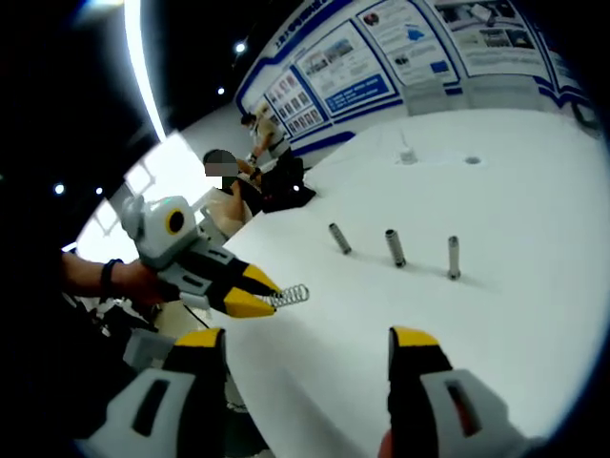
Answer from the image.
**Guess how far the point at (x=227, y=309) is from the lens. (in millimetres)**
171 millimetres

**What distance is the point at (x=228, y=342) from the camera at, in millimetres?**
297 millimetres

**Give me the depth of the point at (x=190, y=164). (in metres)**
3.580 metres

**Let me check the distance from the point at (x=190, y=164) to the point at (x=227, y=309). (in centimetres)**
451.1 centimetres

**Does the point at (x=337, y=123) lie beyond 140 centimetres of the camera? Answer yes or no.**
yes

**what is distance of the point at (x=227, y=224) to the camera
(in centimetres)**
105.8 centimetres

